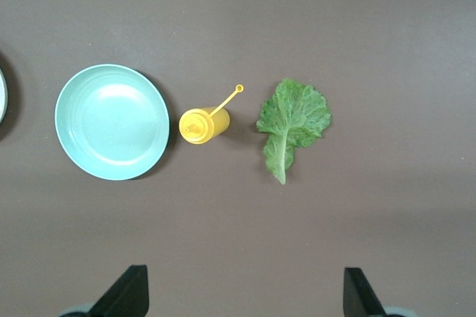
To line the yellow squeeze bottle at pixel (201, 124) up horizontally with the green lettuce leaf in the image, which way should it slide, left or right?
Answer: right
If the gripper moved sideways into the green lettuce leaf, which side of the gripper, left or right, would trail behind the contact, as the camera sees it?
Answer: left
